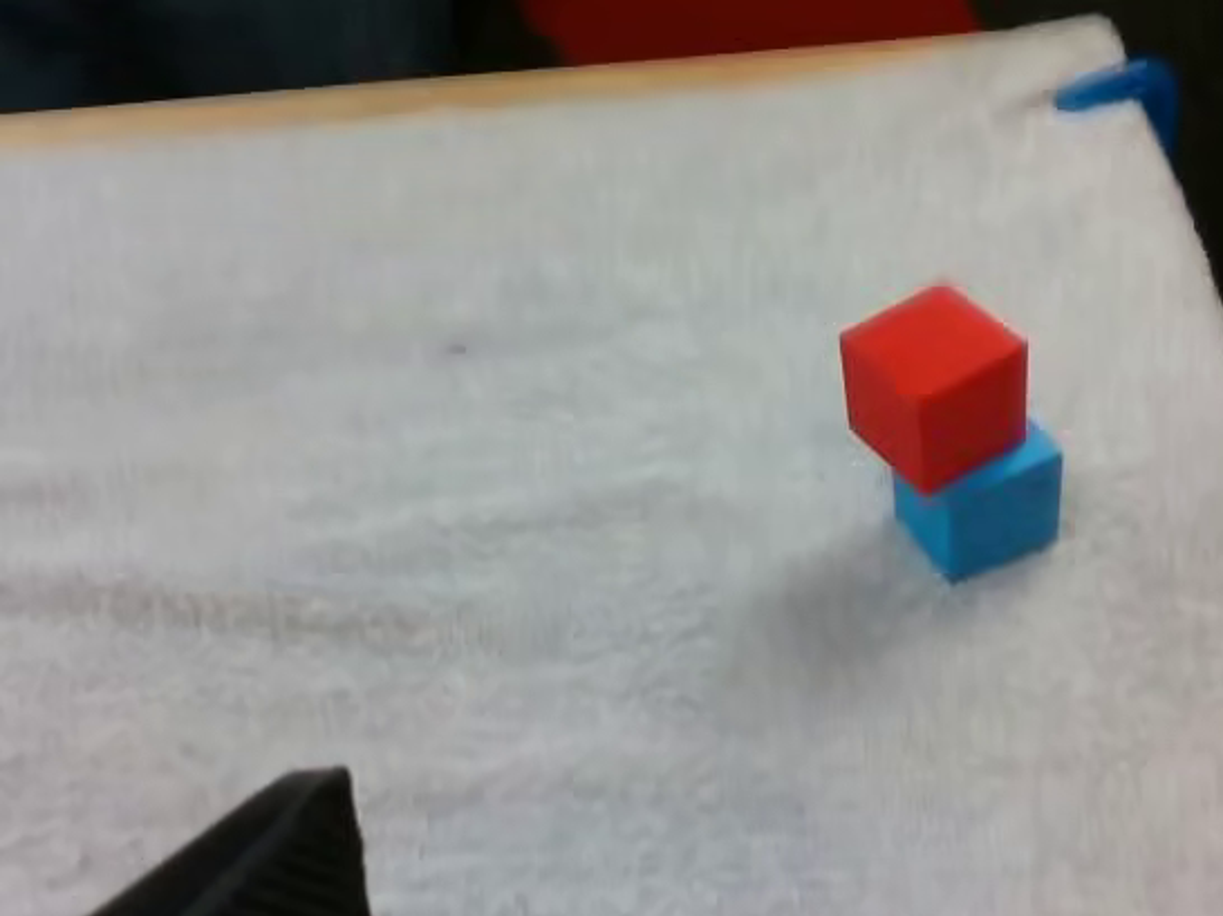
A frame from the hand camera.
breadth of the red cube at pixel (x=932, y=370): 5.7 centimeters
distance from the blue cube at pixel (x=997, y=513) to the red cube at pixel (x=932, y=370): 5.3 centimeters
